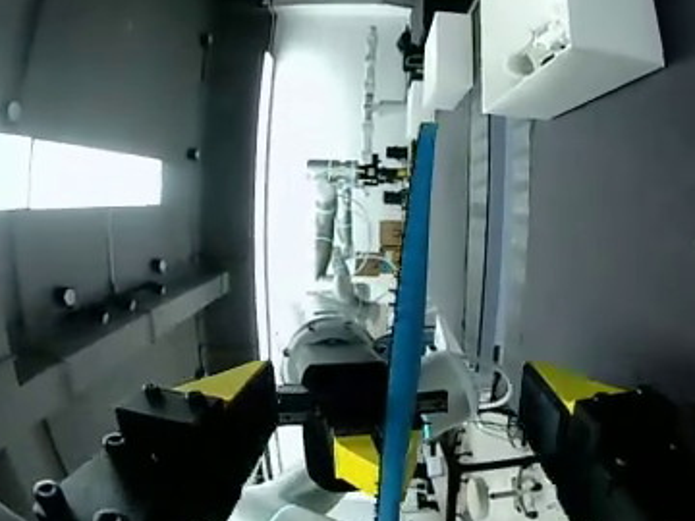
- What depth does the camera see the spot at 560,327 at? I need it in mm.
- About 664 mm
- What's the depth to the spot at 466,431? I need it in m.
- About 4.234 m
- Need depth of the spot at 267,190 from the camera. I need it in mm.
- About 4814 mm
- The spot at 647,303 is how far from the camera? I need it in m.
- About 0.404 m
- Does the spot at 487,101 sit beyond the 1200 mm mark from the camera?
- Nope
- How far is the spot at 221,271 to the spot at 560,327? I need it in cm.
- About 477.2 cm
